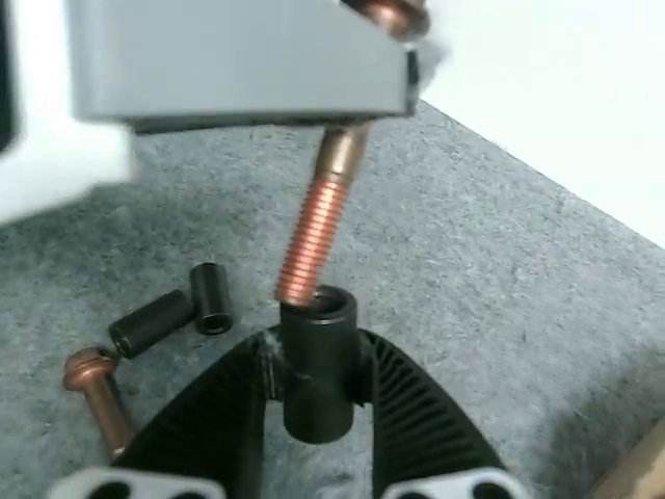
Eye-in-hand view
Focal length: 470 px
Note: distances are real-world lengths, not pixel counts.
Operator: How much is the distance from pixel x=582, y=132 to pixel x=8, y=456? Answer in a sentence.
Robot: The direct distance between pixel x=582, y=132 and pixel x=8, y=456 works out to 45.0cm.
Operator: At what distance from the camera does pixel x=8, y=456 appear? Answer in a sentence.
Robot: From the lens, pixel x=8, y=456 is about 17.0cm away.
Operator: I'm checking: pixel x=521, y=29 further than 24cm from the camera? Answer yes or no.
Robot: Yes.
